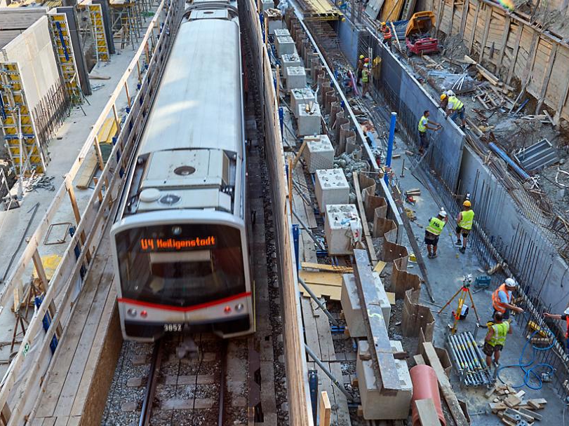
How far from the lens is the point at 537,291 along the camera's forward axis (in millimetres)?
12976

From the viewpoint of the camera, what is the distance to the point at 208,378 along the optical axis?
857cm

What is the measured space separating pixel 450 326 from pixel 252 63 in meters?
16.1

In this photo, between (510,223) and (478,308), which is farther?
(510,223)

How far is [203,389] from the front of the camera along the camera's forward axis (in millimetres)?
8374

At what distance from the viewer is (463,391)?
9.39 meters

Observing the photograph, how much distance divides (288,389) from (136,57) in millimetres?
10403

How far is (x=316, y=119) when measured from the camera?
14892mm

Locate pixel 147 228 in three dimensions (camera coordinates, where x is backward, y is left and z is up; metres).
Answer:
(-7.13, 1.78, -0.20)

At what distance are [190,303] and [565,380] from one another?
6736 mm

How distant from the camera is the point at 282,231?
29.9ft

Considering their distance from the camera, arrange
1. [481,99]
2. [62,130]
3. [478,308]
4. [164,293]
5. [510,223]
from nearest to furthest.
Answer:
[164,293]
[478,308]
[510,223]
[62,130]
[481,99]

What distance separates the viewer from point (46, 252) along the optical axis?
10.6 metres

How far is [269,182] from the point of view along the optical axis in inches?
546

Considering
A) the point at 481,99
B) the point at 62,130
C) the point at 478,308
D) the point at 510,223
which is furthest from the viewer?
the point at 481,99

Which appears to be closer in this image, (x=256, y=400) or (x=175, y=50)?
(x=256, y=400)

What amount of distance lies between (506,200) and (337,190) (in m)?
5.55

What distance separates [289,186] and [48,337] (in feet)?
15.4

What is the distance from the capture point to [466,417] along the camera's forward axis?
853 centimetres

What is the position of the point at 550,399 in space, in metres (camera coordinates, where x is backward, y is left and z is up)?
(-9.91, -4.63, -3.26)

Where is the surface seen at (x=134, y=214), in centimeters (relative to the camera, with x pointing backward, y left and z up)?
(-728, 199, -2)

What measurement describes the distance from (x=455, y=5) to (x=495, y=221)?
15.0 metres

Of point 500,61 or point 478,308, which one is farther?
point 500,61
